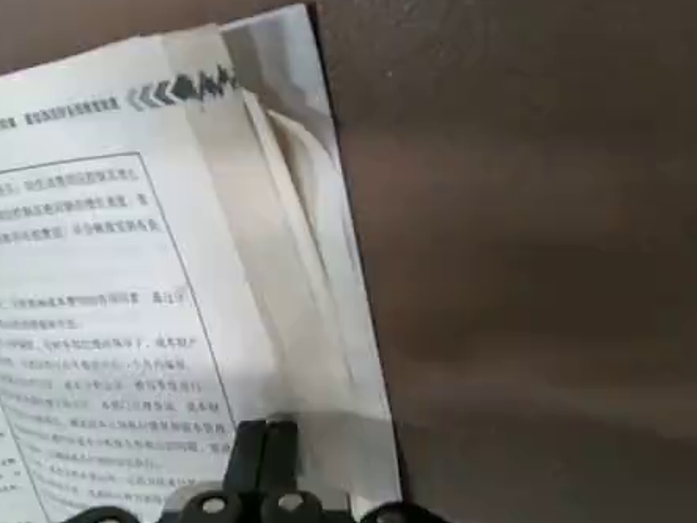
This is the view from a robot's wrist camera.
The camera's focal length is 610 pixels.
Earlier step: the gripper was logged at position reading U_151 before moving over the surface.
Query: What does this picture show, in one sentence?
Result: It shows a robot or hand-held gripper's view of an open printed book resting on a dark brown surface.
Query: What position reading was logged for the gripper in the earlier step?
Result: U_151
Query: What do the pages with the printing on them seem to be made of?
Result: Paper
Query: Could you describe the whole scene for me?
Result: An open book with pages of printed text lies on a dark brown surface, filling the left side of the view. Black gripper parts reach in from the bottom edge, over the lower part of the book. The right side is mostly bare brown surface.
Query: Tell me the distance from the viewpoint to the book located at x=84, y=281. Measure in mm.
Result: Roughly 164mm from the viewpoint.
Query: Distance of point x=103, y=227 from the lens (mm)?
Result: Roughly 152mm.
